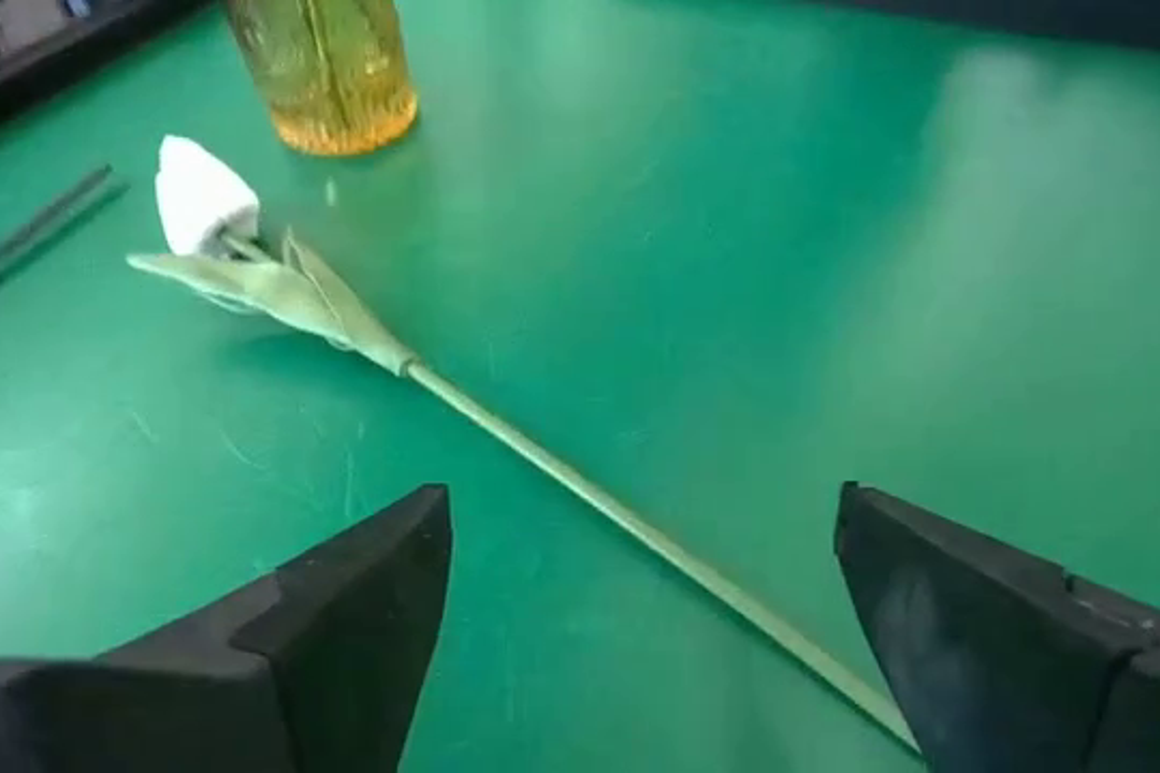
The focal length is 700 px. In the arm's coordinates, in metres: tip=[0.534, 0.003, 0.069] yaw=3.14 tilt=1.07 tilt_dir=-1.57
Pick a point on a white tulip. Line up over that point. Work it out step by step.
White tulip: at (205, 194)
Going straight down, the gripper lands at: (633, 663)
Gap right in the picture: about -0.138 m
Gap up in the picture: about 0.145 m
Picture right, in the arm's axes = (cos(yaw), sin(yaw)) = (cos(3.14), sin(3.14)) = (-1.000, 0.002)
Picture up, in the arm's axes = (-sin(yaw), cos(yaw)) = (-0.002, -1.000)
Move = gap right * picture right + gap up * picture up = -0.138 * (-1.000, 0.002) + 0.145 * (-0.002, -1.000) = (0.138, -0.145) m
Goal = tip + move = (0.534, 0.003) + (0.138, -0.145) = (0.672, -0.142) m
Length of the move = sqrt(0.138^2 + (-0.145)^2) = 0.200 m
Lined up before the move (within 0.02 m)? 0.200 >= 0.02, so no
